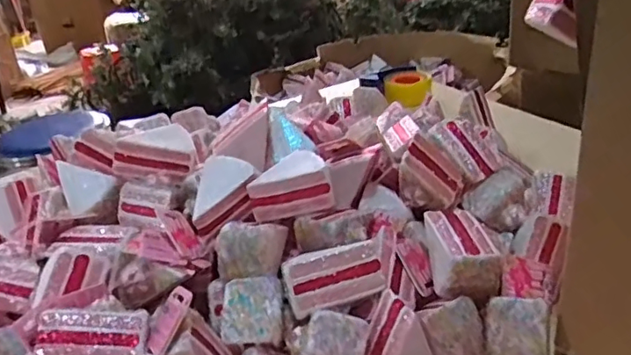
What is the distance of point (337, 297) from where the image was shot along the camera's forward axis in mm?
511

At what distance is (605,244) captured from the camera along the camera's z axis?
43.9cm

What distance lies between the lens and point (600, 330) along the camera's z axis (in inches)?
18.64

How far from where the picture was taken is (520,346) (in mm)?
500

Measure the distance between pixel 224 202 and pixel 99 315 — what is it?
0.519 ft

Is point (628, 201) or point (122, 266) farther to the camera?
point (122, 266)

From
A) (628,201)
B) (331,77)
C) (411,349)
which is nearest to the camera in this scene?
(628,201)

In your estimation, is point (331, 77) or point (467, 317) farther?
point (331, 77)

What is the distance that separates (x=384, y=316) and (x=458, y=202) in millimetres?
236

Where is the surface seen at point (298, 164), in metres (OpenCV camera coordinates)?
(-0.018, -0.014, 0.600)

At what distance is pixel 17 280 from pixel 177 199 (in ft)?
0.597

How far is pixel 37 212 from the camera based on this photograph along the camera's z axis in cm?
68.1

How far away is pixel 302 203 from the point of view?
59.4cm

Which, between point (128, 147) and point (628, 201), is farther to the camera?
point (128, 147)

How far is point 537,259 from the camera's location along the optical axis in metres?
0.606

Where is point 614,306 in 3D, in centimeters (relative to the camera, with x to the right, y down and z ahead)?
(25.1, 10.8, 45.5)

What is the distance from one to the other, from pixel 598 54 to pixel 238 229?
13.29 inches

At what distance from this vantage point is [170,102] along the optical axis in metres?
2.631

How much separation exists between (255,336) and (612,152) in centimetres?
32.3

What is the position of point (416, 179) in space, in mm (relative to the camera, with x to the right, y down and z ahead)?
(115, 2, 630)

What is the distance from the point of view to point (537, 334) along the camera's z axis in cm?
49.4

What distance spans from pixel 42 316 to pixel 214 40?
2496 mm

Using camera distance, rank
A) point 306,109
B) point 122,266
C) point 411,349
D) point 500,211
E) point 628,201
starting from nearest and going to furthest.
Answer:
point 628,201 → point 411,349 → point 122,266 → point 500,211 → point 306,109
